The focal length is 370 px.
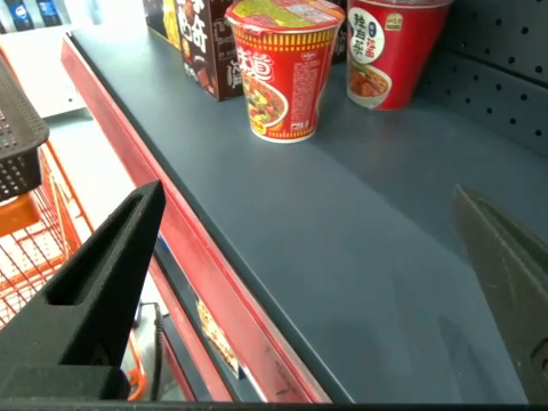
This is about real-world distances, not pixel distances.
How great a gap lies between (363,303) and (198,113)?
244 mm

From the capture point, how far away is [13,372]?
2.43 inches

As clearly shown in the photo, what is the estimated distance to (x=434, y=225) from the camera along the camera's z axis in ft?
0.839

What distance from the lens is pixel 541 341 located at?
7.8 centimetres

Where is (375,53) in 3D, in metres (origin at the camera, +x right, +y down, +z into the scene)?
(0.095, -0.143, 0.346)

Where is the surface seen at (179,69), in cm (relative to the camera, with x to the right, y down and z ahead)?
(-10.9, -15.8, 43.1)

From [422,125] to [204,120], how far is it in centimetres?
21.0

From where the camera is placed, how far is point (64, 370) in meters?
0.062

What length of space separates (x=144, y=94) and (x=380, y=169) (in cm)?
25.4

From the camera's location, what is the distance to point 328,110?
0.376 meters

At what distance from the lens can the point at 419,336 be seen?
19.4 centimetres

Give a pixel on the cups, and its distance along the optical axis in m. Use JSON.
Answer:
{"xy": [288, 63], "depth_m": 0.278}

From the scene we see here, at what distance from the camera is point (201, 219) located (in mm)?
261

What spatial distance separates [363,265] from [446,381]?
0.076 m

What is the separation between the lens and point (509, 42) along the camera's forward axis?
0.332 m

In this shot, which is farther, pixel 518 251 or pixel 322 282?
pixel 322 282

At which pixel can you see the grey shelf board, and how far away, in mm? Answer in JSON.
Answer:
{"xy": [378, 228], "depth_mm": 252}

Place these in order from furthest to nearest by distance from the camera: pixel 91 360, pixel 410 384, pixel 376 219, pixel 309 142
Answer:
pixel 309 142
pixel 376 219
pixel 410 384
pixel 91 360

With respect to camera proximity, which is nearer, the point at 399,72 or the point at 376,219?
the point at 376,219
